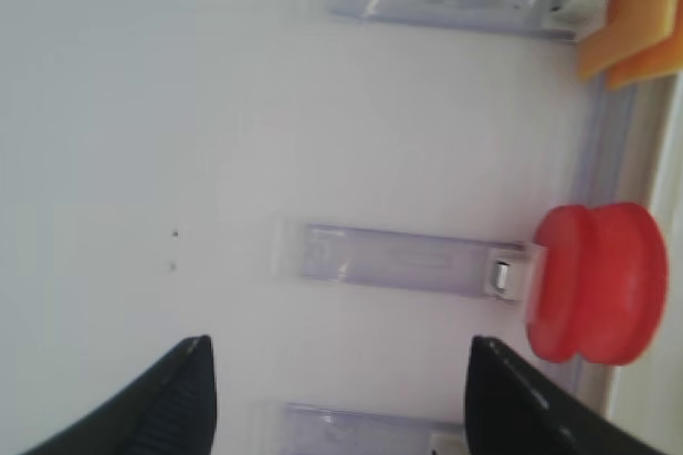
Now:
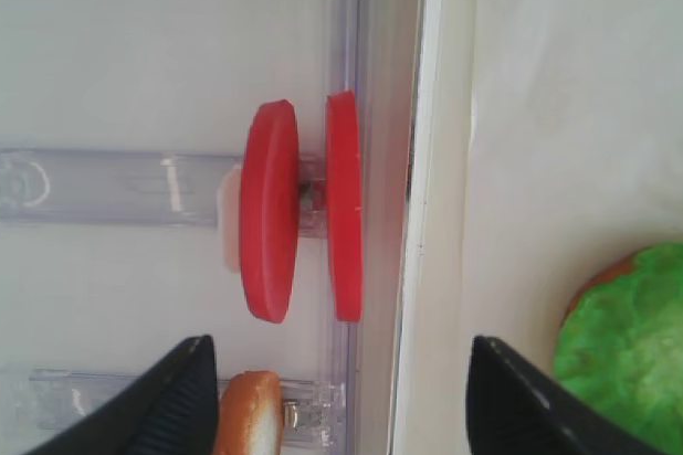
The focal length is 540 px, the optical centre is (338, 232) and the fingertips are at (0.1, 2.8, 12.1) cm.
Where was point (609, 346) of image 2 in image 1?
out of view
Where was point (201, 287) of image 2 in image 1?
[452, 344]
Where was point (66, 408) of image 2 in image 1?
[308, 438]
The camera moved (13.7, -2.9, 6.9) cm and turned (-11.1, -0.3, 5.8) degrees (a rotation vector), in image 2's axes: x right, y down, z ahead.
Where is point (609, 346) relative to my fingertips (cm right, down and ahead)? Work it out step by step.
In image 1: out of view, so can't triangulate
Depth by eye ~ 23.8 cm
Right of the camera = (x - centre x) * depth / focal length = (609 - 338) * 23.8 / 540 = 11.9 cm
Down from the camera = (y - centre y) * depth / focal length = (346 - 232) * 23.8 / 540 = 5.0 cm
Offset = (right, down, depth) - fingertips = (11.9, 5.0, 23.8) - (0.1, 2.8, 12.1) = (11.8, 2.2, 11.7) cm
If I closed now, would that point be between the fingertips? no
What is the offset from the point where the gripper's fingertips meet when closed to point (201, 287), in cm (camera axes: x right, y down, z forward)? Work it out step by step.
In image 1: (452, 344)
Lens distortion: small
With the camera's turn undone = (452, 344) rotated by (11.1, 0.3, -5.8) degrees = (458, 226)
Parallax in x = 458 - 201 = 257 px
Pixels from centre = 458 - 338 = 120 px
Depth = (focal length * move right - pixels from centre * move ahead) / parallax = (540 * 13.7 - 120 * 6.9) / 257 = (7398 - 828) / 257 = 6570 / 257 = 25.6 cm
Right of the camera = (x - centre x) * depth / focal length = (201 - 338) * 25.6 / 540 = -6.5 cm
Down from the camera = (y - centre y) * depth / focal length = (287 - 232) * 25.6 / 540 = 2.6 cm
Offset = (right, down, depth) - fingertips = (-6.5, 2.6, 25.6) - (0.1, 2.8, 12.1) = (-6.6, -0.2, 13.5) cm
If I closed now, would that point be between the fingertips? no
